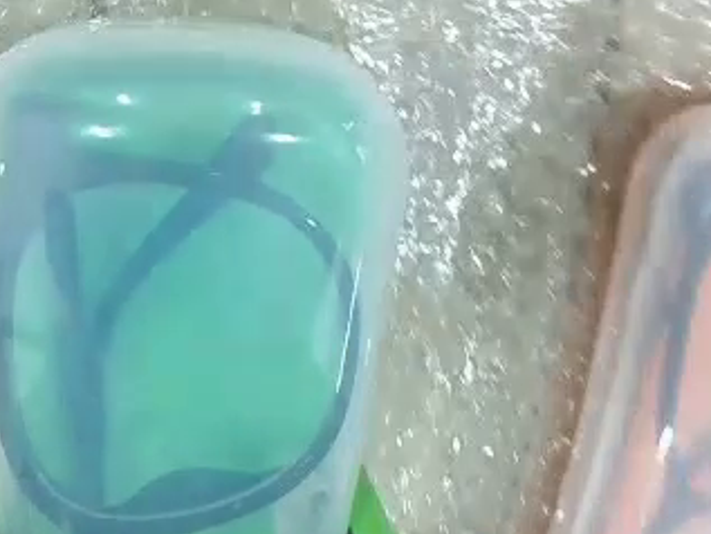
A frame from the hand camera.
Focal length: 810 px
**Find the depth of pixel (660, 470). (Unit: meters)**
0.160 m.

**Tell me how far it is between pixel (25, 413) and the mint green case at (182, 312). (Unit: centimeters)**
2.6 cm.

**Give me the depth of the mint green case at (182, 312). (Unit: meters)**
0.101 m.

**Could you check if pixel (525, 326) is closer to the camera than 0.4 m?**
Yep.

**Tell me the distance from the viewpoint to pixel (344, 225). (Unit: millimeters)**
103 mm.

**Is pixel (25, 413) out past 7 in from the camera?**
Nope.

